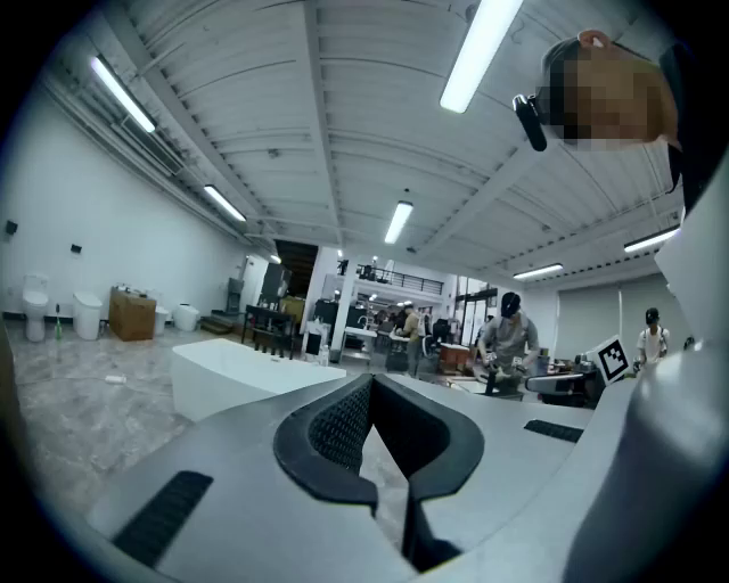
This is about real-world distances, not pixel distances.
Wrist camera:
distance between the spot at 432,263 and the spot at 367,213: 2.28m.
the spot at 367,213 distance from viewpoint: 2.88m.
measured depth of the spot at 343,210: 2.88m.
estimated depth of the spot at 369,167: 1.84m.
